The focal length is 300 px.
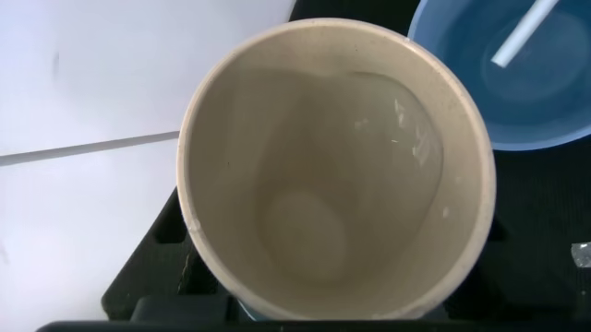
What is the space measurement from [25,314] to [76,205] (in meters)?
0.172

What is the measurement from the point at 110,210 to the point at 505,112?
0.351 metres

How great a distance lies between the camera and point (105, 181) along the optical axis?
0.280m

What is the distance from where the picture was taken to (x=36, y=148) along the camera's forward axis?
0.245 meters

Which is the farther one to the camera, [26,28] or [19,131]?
[19,131]

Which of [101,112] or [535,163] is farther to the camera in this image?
[101,112]

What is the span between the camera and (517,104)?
18.1 centimetres

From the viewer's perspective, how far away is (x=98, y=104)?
0.250 meters

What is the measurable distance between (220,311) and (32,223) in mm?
310

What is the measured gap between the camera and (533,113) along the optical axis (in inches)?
6.91

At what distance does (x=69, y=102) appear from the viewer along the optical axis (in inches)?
9.51

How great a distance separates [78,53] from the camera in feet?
0.738

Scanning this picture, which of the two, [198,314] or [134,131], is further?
[134,131]

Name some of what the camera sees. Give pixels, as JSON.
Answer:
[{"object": "cream-white cup", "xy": [337, 166]}]

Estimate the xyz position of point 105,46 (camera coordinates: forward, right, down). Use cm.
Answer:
(23.0, -14.3, -9.2)

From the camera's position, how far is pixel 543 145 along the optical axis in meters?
0.153

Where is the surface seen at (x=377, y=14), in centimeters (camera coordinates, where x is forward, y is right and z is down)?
(22.5, 6.6, -11.5)

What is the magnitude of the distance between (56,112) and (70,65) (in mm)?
42
